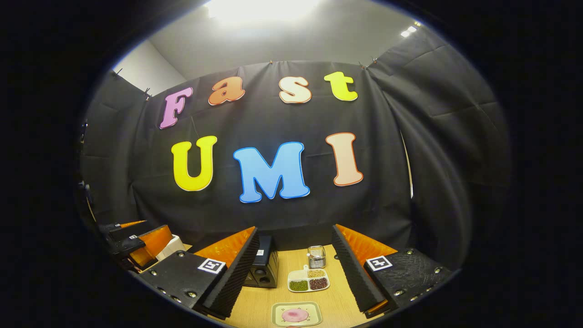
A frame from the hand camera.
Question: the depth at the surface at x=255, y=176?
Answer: Approx. 67.3 cm

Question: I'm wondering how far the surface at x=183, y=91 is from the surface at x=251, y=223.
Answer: Approx. 106.1 cm

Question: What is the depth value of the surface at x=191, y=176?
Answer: Approx. 64.6 cm

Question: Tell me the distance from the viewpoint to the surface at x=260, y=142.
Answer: Approx. 68.9 cm

